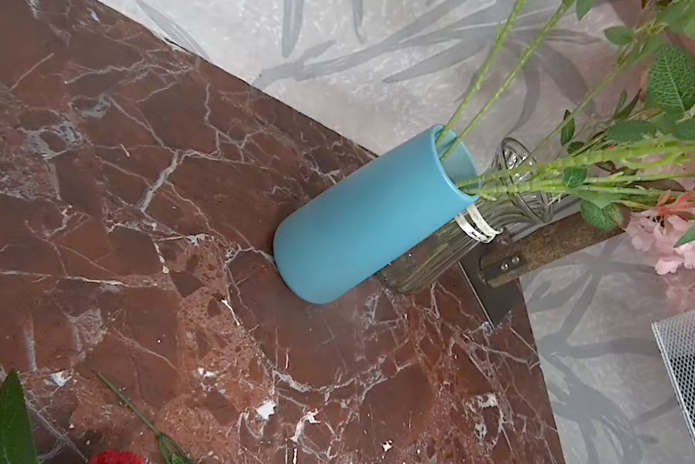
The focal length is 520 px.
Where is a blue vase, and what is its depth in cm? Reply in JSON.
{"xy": [362, 225], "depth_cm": 47.6}
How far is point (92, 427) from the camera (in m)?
0.370
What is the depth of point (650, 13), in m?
0.546
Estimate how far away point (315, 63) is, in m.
0.658
